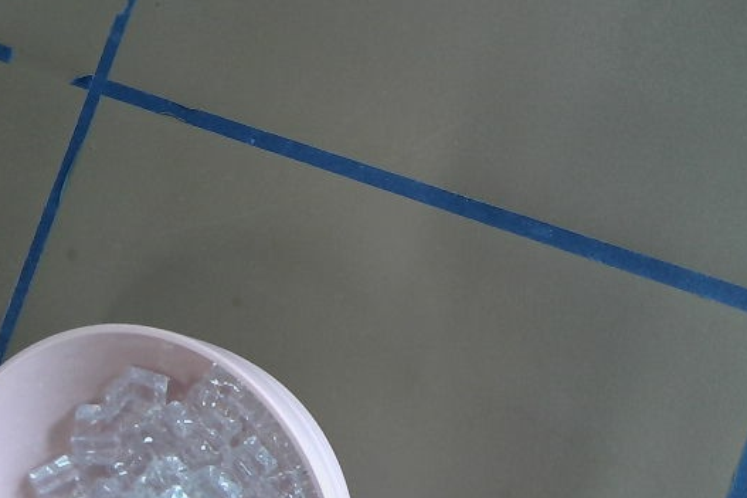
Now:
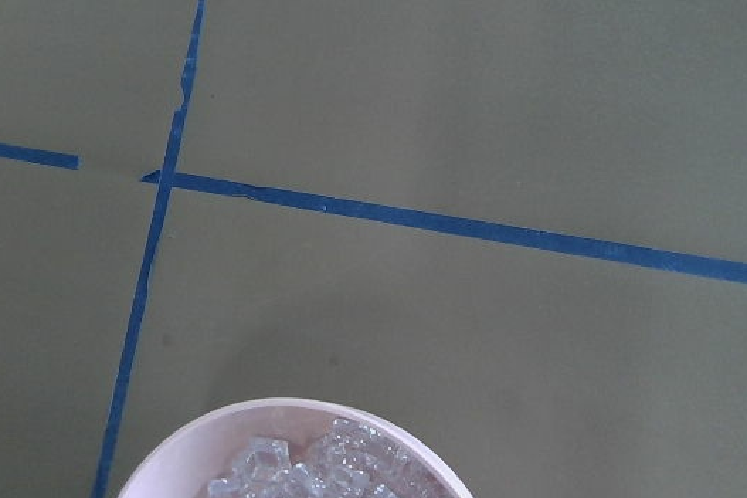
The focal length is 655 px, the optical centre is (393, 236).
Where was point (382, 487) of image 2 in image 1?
[253, 439]
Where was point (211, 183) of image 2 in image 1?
[142, 97]
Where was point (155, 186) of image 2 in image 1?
[84, 91]
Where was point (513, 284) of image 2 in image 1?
[432, 250]
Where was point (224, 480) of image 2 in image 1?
[97, 406]
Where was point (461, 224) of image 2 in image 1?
[389, 179]
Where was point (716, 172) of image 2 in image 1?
[663, 164]
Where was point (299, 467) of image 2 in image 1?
[174, 405]
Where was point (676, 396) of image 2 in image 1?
[578, 393]
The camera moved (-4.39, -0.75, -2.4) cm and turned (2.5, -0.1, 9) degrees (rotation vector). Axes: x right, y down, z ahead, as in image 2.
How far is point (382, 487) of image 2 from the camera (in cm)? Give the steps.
Same point in image 1: (253, 439)
Lens distortion: small
With the camera's turn undone = (253, 439) rotated by (-2.5, 0.1, -9) degrees = (288, 490)
Shift in x = 288 - 382 = -94 px
Pixels from centre = 288 - 393 = -105 px
Depth = (focal length * move right - pixels from centre * move ahead) / shift = (655 * (-4.39) - (-105) * (-2.4)) / (-94) = (-2875.45 - 252) / (-94) = -3127.45 / (-94) = 33.3 cm
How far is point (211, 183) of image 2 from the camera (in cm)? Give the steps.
Same point in image 1: (142, 97)
Lens distortion: small
With the camera's turn undone = (142, 97) rotated by (-2.5, 0.1, -9) degrees = (129, 167)
Shift in x = 129 - 211 = -82 px
Pixels from centre = 129 - 393 = -264 px
Depth = (focal length * move right - pixels from centre * move ahead) / shift = (655 * (-4.39) - (-264) * (-2.4)) / (-82) = (-2875.45 - 633.6) / (-82) = -3509.05 / (-82) = 42.8 cm
